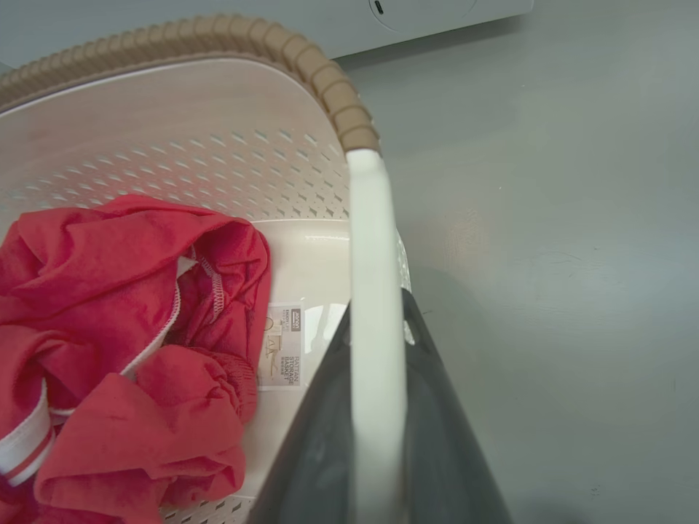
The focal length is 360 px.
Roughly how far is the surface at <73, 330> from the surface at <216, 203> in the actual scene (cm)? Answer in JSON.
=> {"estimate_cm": 9.8}
